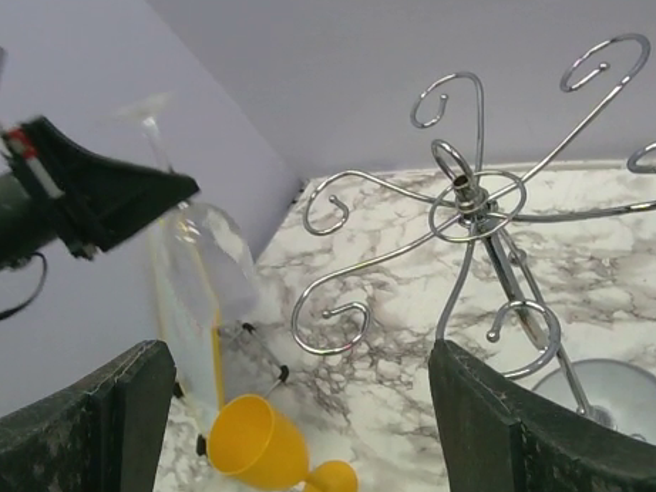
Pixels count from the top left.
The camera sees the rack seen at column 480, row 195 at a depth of 31.8 centimetres.
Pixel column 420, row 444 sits 60.6 centimetres from the camera.
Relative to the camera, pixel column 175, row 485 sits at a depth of 77.0 centimetres.
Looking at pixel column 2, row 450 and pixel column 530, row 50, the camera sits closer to pixel column 2, row 450.
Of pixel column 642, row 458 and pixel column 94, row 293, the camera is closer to pixel column 642, row 458.
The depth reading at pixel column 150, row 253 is 93.3 centimetres.
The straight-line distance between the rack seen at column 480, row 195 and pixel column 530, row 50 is 42.6 centimetres.
